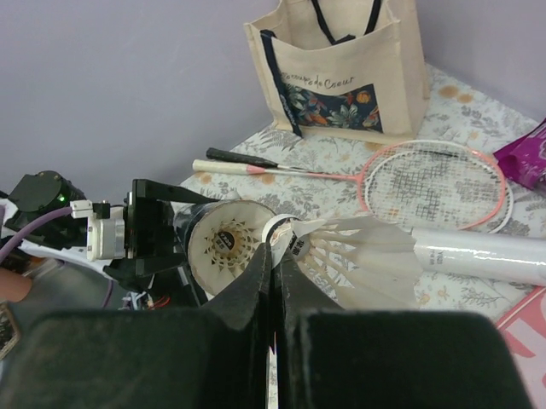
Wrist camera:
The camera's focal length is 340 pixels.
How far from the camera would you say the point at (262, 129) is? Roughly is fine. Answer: Around 88 centimetres.
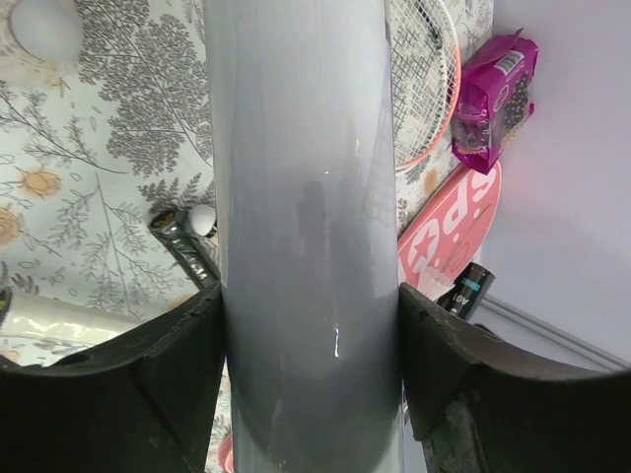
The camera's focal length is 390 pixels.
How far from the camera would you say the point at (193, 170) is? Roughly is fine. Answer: Around 33 centimetres.
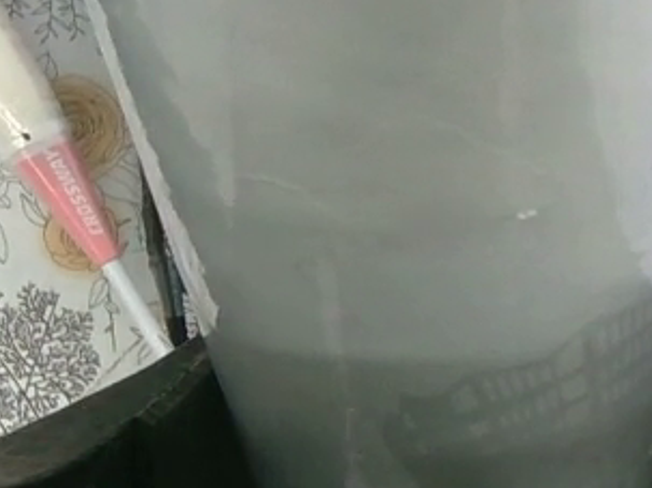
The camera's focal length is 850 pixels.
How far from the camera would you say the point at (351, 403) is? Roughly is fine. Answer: Around 9 centimetres.
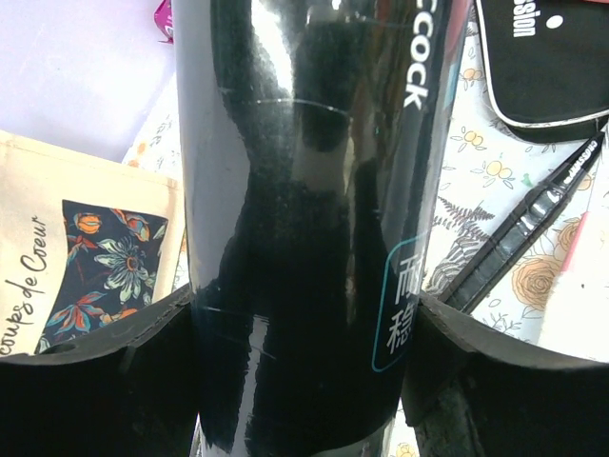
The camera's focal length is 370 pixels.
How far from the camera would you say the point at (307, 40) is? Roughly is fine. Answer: Around 6 centimetres.
